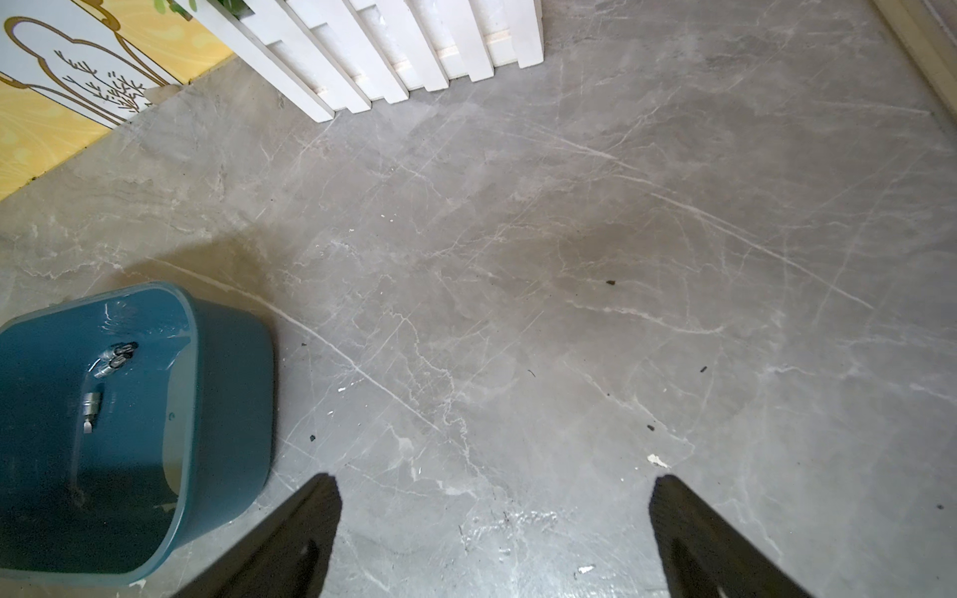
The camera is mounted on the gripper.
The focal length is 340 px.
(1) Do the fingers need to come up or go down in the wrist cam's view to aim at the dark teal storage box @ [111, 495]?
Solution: Down.
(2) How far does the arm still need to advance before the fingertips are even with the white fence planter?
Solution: 22.7 centimetres.
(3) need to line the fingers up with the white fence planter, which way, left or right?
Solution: Left.
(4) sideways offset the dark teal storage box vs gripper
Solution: Left 32.5 centimetres.
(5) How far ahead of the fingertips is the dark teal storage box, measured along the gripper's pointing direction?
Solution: 12.3 centimetres.
